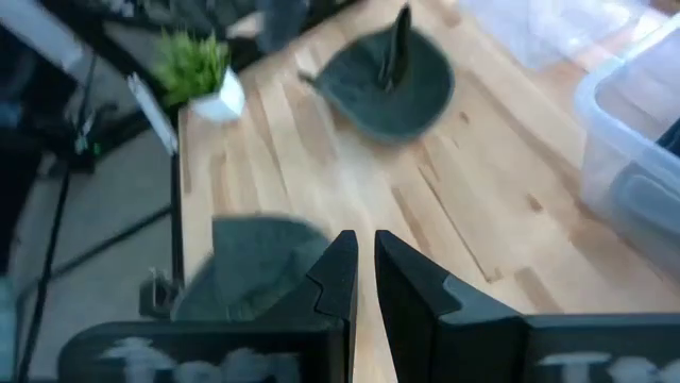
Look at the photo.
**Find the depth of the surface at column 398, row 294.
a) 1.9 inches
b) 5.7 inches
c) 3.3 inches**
c) 3.3 inches

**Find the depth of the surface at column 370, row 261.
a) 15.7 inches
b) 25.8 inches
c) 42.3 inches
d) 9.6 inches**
a) 15.7 inches

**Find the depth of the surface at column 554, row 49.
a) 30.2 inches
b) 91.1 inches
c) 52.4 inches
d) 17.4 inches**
d) 17.4 inches

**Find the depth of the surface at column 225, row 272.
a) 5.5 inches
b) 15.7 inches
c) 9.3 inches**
b) 15.7 inches

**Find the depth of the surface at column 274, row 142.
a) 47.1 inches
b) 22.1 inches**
b) 22.1 inches

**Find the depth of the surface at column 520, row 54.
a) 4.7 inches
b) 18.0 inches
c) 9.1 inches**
b) 18.0 inches

